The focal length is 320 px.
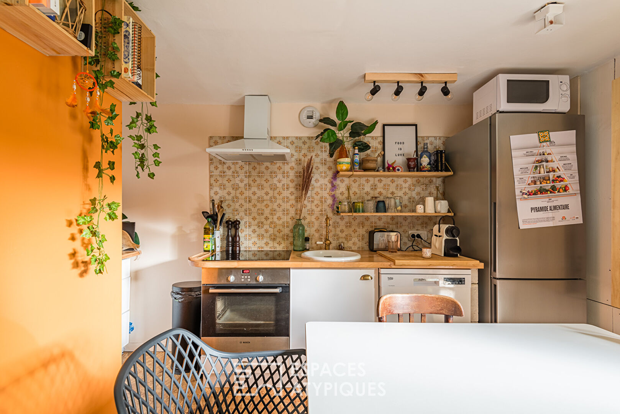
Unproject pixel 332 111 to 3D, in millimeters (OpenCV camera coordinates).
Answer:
(217, -941, 3188)

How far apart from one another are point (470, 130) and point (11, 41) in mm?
2864

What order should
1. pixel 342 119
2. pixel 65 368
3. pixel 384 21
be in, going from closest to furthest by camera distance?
pixel 65 368 → pixel 384 21 → pixel 342 119

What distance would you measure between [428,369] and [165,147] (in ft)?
9.86

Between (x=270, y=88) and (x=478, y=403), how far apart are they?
2641mm

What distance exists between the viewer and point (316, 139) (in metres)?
3.17

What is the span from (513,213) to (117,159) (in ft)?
8.63

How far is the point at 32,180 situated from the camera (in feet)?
3.87

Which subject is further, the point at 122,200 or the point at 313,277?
the point at 122,200

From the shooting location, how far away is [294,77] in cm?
257

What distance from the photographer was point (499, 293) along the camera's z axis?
2.36 m

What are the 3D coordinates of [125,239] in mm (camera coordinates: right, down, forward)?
(-1576, 273, 2760)

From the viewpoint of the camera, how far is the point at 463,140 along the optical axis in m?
2.84

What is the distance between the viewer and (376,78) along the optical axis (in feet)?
8.18

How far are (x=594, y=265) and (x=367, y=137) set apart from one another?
2065mm

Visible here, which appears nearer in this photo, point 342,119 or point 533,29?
point 533,29

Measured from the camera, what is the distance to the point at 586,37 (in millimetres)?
1992

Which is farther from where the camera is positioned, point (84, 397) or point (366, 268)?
point (366, 268)

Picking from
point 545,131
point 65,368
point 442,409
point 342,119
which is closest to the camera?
point 442,409

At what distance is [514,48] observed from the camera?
211 cm

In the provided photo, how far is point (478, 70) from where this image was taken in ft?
8.02

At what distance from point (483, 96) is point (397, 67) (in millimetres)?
802

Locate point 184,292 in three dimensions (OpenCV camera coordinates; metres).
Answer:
(-1.06, 0.72, 2.72)
